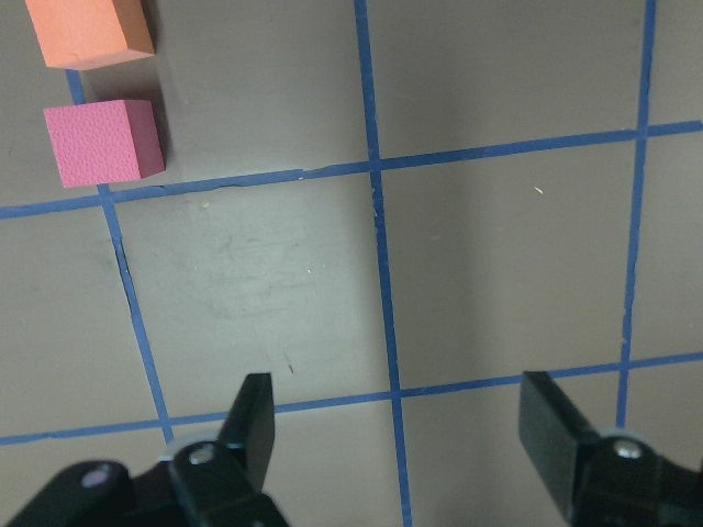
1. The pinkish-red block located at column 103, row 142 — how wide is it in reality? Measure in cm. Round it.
8 cm
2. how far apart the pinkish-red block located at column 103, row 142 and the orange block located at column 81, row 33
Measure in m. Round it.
0.08 m
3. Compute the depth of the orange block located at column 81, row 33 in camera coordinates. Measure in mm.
361 mm
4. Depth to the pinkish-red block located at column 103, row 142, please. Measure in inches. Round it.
15 in
